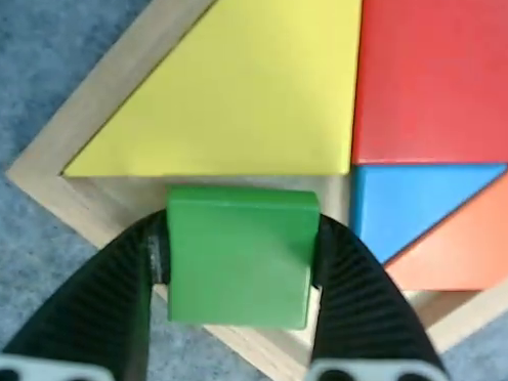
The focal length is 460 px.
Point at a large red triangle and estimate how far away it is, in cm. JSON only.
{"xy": [446, 38], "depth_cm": 9.8}
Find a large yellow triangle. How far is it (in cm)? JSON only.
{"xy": [251, 79], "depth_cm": 10.3}
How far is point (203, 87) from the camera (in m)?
0.105
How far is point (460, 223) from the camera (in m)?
0.114
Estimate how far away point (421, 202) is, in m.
0.112
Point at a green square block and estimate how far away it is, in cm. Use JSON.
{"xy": [241, 234], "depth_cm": 11.0}
